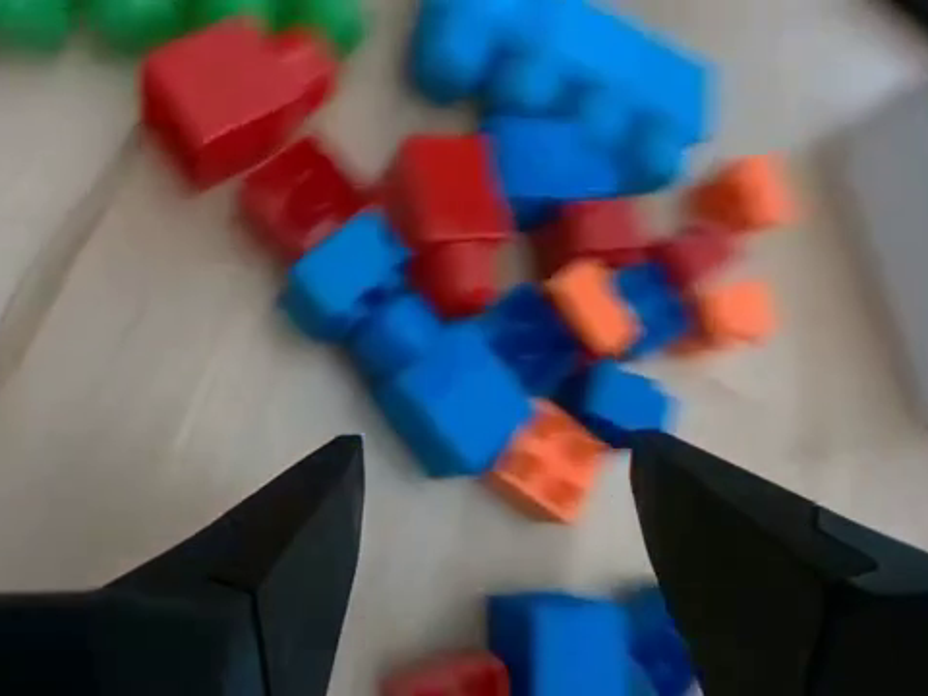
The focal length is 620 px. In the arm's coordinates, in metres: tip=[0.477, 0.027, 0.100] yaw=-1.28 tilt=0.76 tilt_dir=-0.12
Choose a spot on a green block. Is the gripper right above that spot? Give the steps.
Green block: pixel (22, 31)
Where the gripper would land: (342, 504)
Error right in the picture ≈ -0.113 m
Error up in the picture ≈ 0.133 m
Picture right, in the arm's axes = (cos(yaw), sin(yaw)) = (cos(-1.28), sin(-1.28)) = (0.287, -0.958)
Picture up, in the arm's axes = (-sin(yaw), cos(yaw)) = (0.958, 0.287)
Move = error right * picture right + error up * picture up = -0.113 * (0.287, -0.958) + 0.133 * (0.958, 0.287) = (0.095, 0.146) m
Target = tip + move = (0.477, 0.027) + (0.095, 0.146) = (0.572, 0.173) m
Length of the move = sqrt(0.095^2 + 0.146^2) = 0.174 m
Lined up (within 0.02 m)? 0.174 >= 0.02, so no
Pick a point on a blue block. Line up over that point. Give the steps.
Blue block: pixel (455, 403)
Where the gripper would land: (342, 504)
Error right in the picture ≈ 0.025 m
Error up in the picture ≈ 0.029 m
Picture right, in the arm's axes = (cos(yaw), sin(yaw)) = (cos(-1.28), sin(-1.28)) = (0.287, -0.958)
Picture up, in the arm's axes = (-sin(yaw), cos(yaw)) = (0.958, 0.287)
Move = error right * picture right + error up * picture up = 0.025 * (0.287, -0.958) + 0.029 * (0.958, 0.287) = (0.035, -0.016) m
Target = tip + move = (0.477, 0.027) + (0.035, -0.016) = (0.512, 0.011) m
Length of the move = sqrt(0.035^2 + (-0.016)^2) = 0.038 m
Lined up before moving (within 0.02 m)? 0.038 >= 0.02, so no
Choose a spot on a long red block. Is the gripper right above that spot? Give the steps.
Long red block: pixel (447, 203)
Where the gripper would land: (342, 504)
Error right in the picture ≈ 0.022 m
Error up in the picture ≈ 0.097 m
Picture right, in the arm's axes = (cos(yaw), sin(yaw)) = (cos(-1.28), sin(-1.28)) = (0.287, -0.958)
Picture up, in the arm's axes = (-sin(yaw), cos(yaw)) = (0.958, 0.287)
Move = error right * picture right + error up * picture up = 0.022 * (0.287, -0.958) + 0.097 * (0.958, 0.287) = (0.099, 0.007) m
Target = tip + move = (0.477, 0.027) + (0.099, 0.007) = (0.576, 0.034) m
Length of the move = sqrt(0.099^2 + 0.007^2) = 0.099 m
Lined up (within 0.02 m)? 0.099 >= 0.02, so no
